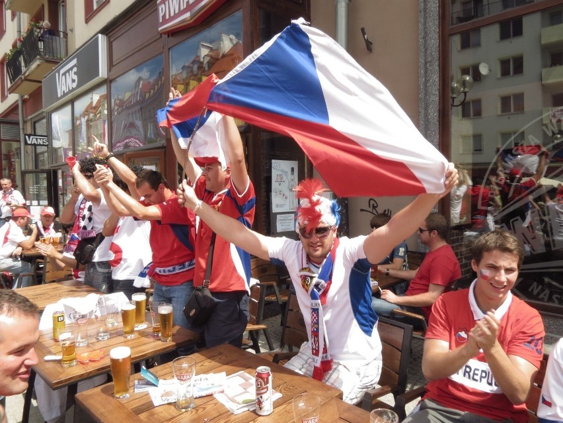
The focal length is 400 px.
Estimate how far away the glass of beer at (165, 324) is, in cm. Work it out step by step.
Opposite edges: (165, 303), (165, 341)
True size ≈ 25.6 cm
Apparent size = 341 − 303 = 38 px
Depth = focal length × true size ÷ apparent size = 400 × 25.6 ÷ 38 = 269.5 cm
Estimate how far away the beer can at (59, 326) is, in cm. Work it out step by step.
Opposite edges: (57, 311), (58, 341)
True size ≈ 20.8 cm
Apparent size = √((58 − 57)² + (341 − 311)²) = 30 px
Depth = focal length × true size ÷ apparent size = 400 × 20.8 ÷ 30 = 277.3 cm
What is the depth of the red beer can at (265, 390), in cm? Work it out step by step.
Opposite edges: (263, 366), (264, 415)
True size ≈ 22.6 cm
Apparent size = √((264 − 263)² + (415 − 366)²) = 49 px
Depth = focal length × true size ÷ apparent size = 400 × 22.6 ÷ 49 = 184.5 cm
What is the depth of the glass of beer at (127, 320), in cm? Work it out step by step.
Opposite edges: (128, 301), (128, 338)
True size ≈ 25.2 cm
Apparent size = 338 − 301 = 37 px
Depth = focal length × true size ÷ apparent size = 400 × 25.2 ÷ 37 = 272.4 cm
